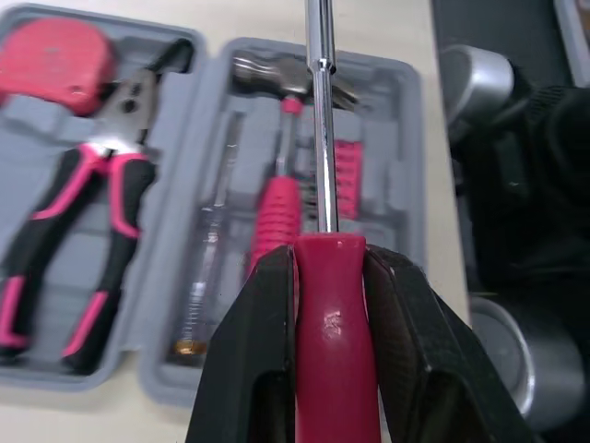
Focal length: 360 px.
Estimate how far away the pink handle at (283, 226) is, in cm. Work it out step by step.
Real span ≈ 2.1 cm
Endpoints: (256, 221), (299, 230)
Span in pixels = √((299 − 256)² + (230 − 221)²) = 44 px
Distance = focal length × real span ÷ span in pixels = 360 × 2.1 ÷ 44 = 17.2 cm
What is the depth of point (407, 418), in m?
0.062
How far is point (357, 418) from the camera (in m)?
0.074
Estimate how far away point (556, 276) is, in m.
0.247
